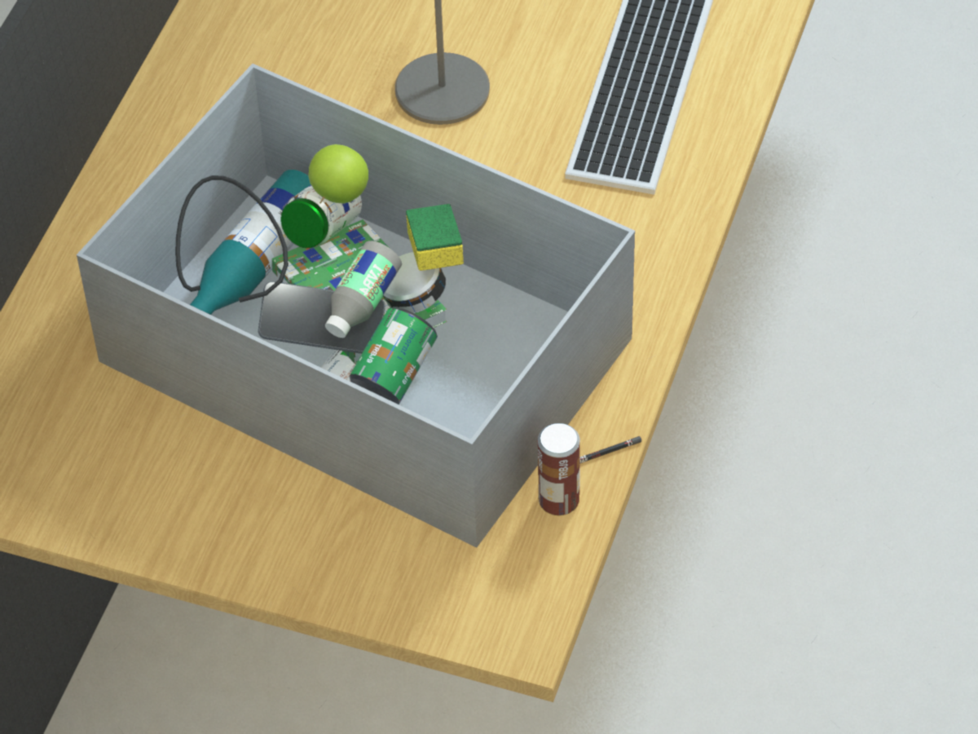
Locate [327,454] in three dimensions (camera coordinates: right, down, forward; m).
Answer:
(-0.209, 0.113, 3.586)

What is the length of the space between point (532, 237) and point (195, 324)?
1.573ft

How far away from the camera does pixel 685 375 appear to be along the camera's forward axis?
15.748ft

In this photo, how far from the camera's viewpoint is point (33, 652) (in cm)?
425.0

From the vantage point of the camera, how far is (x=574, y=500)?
355.7 cm

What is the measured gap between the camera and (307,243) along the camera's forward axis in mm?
3729

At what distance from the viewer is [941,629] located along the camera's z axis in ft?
14.65

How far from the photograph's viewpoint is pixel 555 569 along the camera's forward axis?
11.551 ft

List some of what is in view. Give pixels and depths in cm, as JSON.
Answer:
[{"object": "can", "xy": [558, 469], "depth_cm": 348.9}]

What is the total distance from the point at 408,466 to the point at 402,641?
8.66 inches

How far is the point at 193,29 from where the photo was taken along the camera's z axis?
13.591ft

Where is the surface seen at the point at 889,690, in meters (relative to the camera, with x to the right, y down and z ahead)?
(0.634, 0.512, 4.395)

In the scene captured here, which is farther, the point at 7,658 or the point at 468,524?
the point at 7,658

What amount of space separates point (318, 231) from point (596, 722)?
106.7cm

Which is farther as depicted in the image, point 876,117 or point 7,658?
point 876,117

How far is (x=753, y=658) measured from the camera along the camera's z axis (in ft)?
14.56

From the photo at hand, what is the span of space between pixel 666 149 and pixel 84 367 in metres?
0.88
